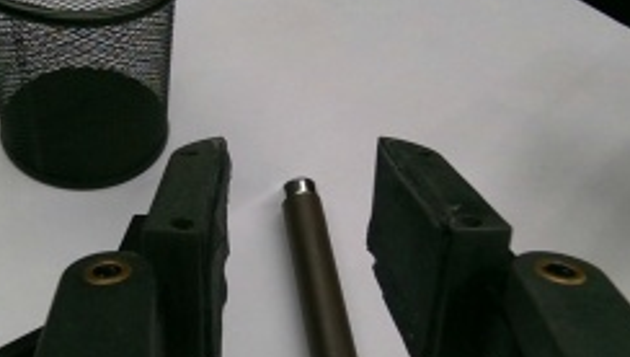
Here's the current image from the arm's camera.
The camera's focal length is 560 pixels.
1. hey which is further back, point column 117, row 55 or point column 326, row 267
Point column 326, row 267
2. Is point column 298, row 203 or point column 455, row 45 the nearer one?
Point column 298, row 203
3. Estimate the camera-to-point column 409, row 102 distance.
0.361 meters
